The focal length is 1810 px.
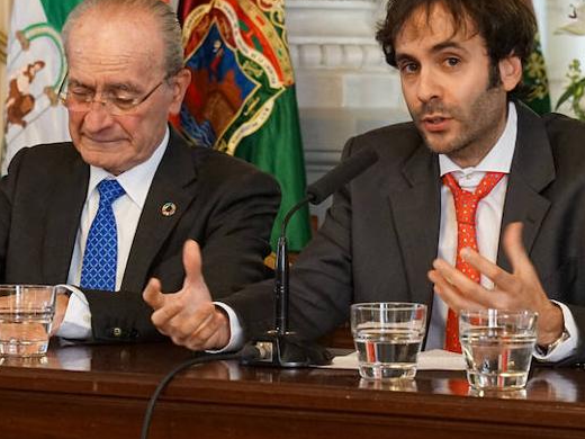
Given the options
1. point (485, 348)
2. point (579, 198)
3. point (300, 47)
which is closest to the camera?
point (485, 348)

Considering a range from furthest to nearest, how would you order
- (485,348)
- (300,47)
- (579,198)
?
1. (300,47)
2. (579,198)
3. (485,348)

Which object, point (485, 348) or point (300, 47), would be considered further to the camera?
point (300, 47)

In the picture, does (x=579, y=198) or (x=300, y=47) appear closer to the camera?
(x=579, y=198)

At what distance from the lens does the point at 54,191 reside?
3.37m

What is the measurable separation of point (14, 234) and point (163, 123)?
344 millimetres

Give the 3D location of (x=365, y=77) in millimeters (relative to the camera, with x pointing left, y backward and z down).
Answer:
(-186, -4648, -365)

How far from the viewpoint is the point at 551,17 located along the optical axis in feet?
17.7

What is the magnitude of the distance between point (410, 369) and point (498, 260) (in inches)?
26.8

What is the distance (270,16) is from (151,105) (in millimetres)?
1029

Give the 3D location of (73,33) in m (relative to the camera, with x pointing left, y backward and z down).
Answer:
(0.41, -3.38, -0.35)

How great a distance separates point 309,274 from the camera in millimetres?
3062

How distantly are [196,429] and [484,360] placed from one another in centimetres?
39

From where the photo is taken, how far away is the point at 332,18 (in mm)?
4676

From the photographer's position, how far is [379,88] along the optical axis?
183 inches

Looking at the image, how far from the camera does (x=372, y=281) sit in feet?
9.99

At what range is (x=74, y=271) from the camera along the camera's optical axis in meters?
3.32

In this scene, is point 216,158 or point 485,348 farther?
point 216,158

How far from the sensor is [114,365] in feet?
8.30

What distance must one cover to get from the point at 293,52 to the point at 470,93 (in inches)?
67.9

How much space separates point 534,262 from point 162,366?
0.73 m

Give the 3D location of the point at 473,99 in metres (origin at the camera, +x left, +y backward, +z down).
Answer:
(-0.30, -2.99, -0.20)

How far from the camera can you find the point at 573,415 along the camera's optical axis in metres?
2.10
